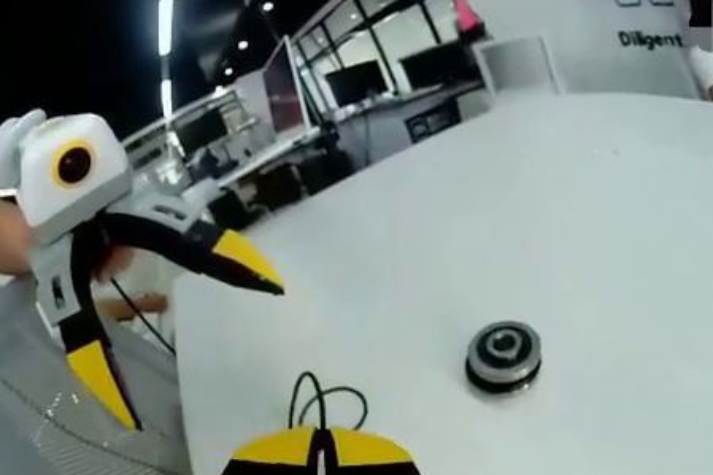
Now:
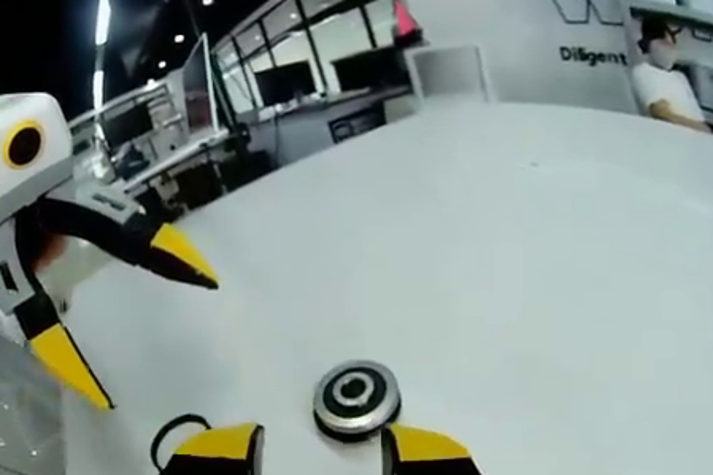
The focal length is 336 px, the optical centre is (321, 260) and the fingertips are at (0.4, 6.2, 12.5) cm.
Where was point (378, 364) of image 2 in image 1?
[521, 323]
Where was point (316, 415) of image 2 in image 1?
[469, 368]
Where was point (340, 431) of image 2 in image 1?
[493, 380]
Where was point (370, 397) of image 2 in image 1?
[519, 352]
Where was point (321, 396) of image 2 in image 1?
[475, 350]
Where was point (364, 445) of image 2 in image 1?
[510, 396]
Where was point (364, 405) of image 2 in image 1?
[513, 358]
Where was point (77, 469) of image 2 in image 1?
[199, 448]
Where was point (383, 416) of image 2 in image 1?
[527, 369]
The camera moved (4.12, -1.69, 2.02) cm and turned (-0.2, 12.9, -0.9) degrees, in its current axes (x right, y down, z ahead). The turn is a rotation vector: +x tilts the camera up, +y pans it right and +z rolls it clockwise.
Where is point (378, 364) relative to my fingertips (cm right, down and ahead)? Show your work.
Match in image 1: (521, 323)
Lens distortion: too large to triangulate
Depth ≈ 16.1 cm
Right of the camera ≈ 2.9 cm
Down from the camera ≈ 5.2 cm
Offset = (right, down, depth) − fingertips = (2.9, 5.2, 16.1) − (0.4, 6.2, 12.5) = (2.5, -1.0, 3.6) cm
Between the fingers? no
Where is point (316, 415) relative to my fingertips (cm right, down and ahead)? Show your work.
Match in image 1: (469, 368)
Lens distortion: too large to triangulate
Depth ≈ 15.1 cm
Right of the camera ≈ -0.2 cm
Down from the camera ≈ 7.5 cm
Offset = (right, down, depth) − fingertips = (-0.2, 7.5, 15.1) − (0.4, 6.2, 12.5) = (-0.6, 1.3, 2.6) cm
Between the fingers? no
